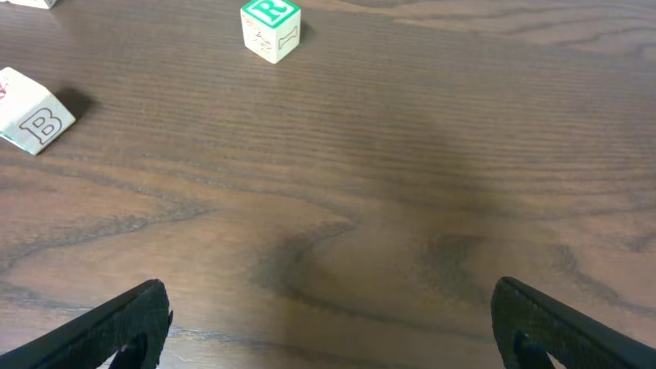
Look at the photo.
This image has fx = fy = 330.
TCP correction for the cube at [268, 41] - left 1.6 in, up 2.6 in
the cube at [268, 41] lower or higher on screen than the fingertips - higher
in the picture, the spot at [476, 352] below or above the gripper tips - below
